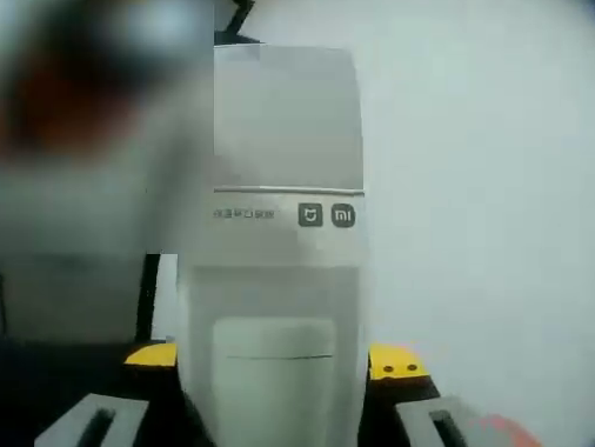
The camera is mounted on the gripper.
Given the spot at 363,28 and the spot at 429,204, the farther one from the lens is the spot at 363,28.
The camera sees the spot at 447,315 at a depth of 34.6 cm.
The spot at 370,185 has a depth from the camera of 46.3 cm.
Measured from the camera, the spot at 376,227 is 44.3 cm away.
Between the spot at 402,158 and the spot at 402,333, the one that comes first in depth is the spot at 402,333.
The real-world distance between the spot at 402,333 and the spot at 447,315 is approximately 8.6 cm.
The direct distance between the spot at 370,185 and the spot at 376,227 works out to 8.3 cm.
